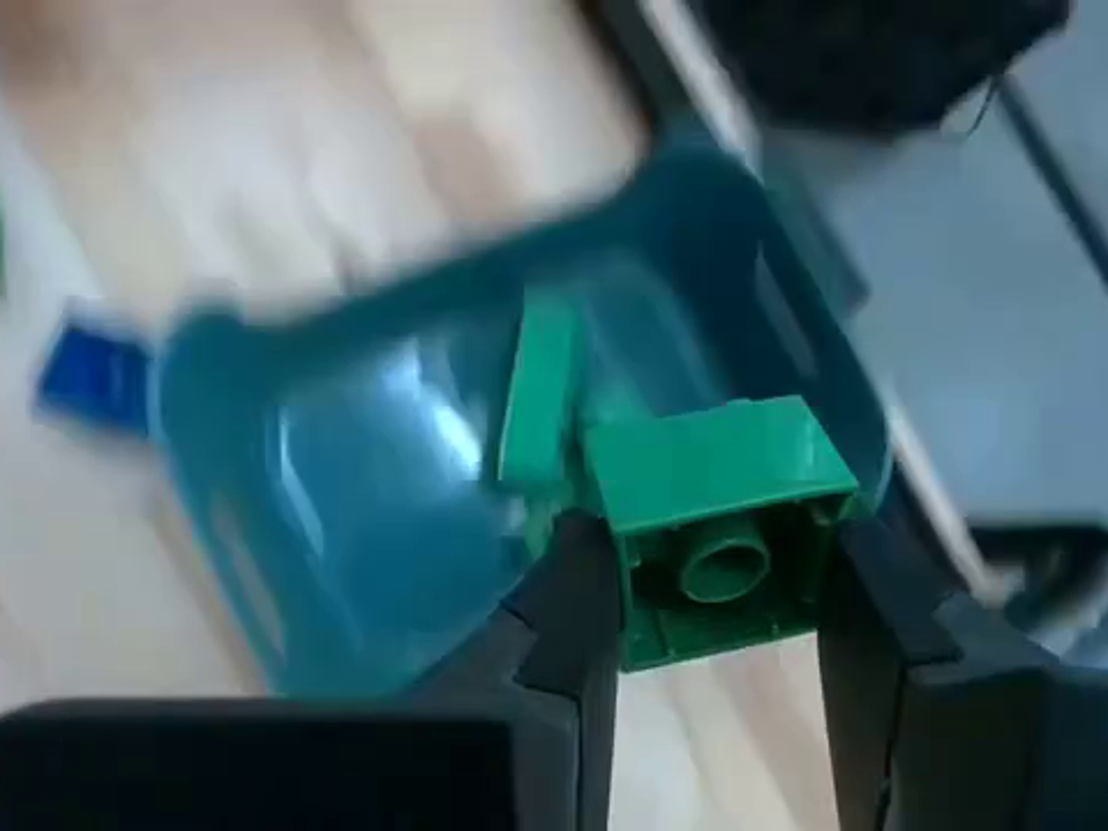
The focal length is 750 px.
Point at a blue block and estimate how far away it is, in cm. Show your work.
Position in the image: (93, 382)
Endpoints: (88, 424), (115, 338)
Size in the image = sqrt((115 - 88)^2 + (424 - 338)^2) = 90 px
Physical size ≈ 2.8 cm
Depth = focal length * physical size / size in the image = 750 * 2.8 / 90 = 23.3 cm
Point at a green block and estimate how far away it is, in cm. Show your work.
Position in the image: (723, 483)
Endpoints: (711, 413), (753, 642)
Size in the image = sqrt((753 - 711)^2 + (642 - 413)^2) = 233 px
Physical size ≈ 3.3 cm
Depth = focal length * physical size / size in the image = 750 * 3.3 / 233 = 10.6 cm
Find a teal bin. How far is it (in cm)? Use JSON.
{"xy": [328, 416], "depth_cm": 26.1}
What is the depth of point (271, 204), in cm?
27.5
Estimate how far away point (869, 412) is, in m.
0.246
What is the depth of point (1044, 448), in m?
1.474
